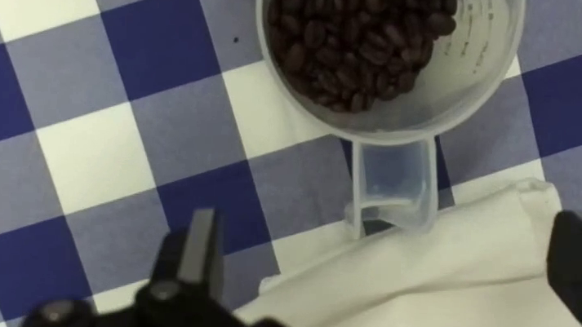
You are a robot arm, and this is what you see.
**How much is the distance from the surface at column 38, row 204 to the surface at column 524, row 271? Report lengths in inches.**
It's about 8.7 in.

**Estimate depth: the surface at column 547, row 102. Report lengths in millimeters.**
The surface at column 547, row 102 sits about 281 mm away.

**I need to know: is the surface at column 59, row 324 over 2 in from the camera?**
Yes

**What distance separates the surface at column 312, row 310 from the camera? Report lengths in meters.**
The camera is 0.270 m from the surface at column 312, row 310.

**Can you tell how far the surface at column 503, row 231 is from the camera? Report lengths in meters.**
Roughly 0.262 m from the viewpoint.

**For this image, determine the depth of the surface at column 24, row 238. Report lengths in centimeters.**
Estimated at 27.7 cm.

